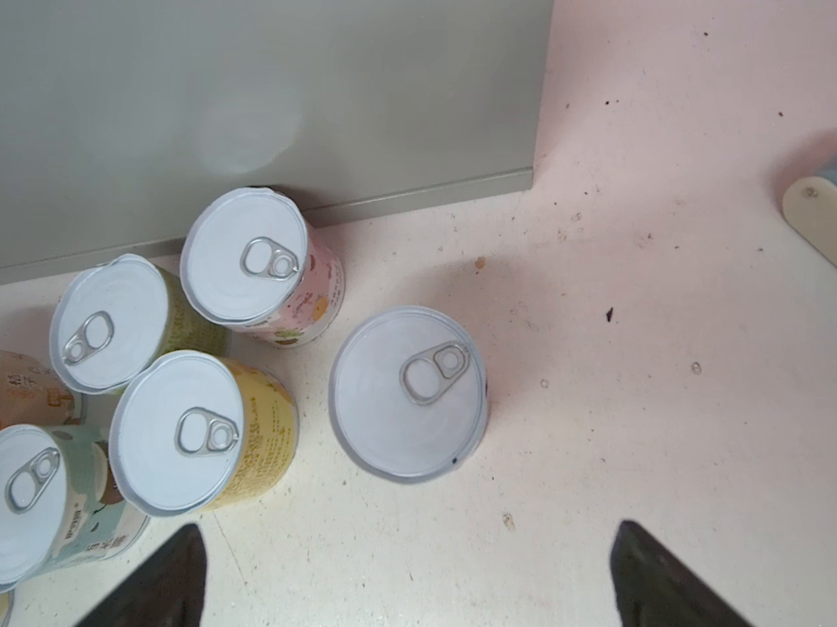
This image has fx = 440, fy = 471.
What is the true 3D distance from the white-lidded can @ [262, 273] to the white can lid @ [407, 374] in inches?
3.7

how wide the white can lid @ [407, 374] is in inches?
2.8

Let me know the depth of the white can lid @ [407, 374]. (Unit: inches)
8.0

